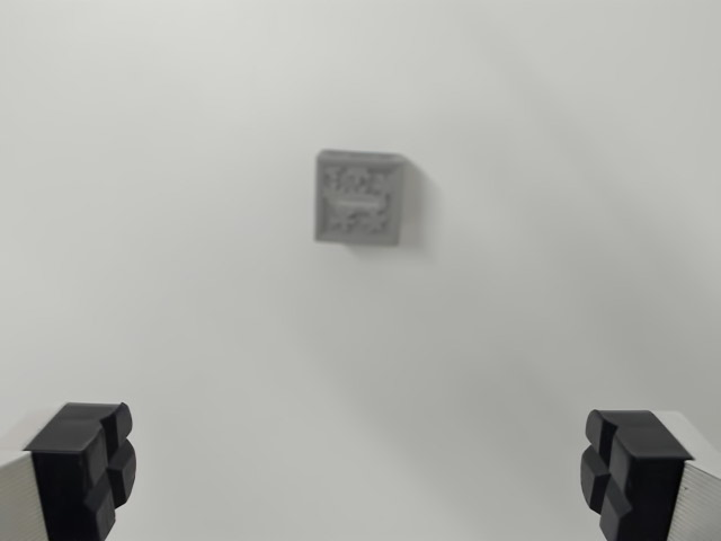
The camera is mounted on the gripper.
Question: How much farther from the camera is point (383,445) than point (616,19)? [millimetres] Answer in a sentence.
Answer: Along the depth axis, point (383,445) lies beyond point (616,19) by 84 mm.

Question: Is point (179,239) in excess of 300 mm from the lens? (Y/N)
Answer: Y

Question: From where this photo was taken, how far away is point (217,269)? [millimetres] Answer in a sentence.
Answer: The photo places point (217,269) at a depth of 416 mm.

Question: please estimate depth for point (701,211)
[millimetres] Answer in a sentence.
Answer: The range from the camera to point (701,211) is 406 mm.

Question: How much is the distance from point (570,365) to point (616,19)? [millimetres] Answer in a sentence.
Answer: Between point (570,365) and point (616,19), the distance is 244 mm.

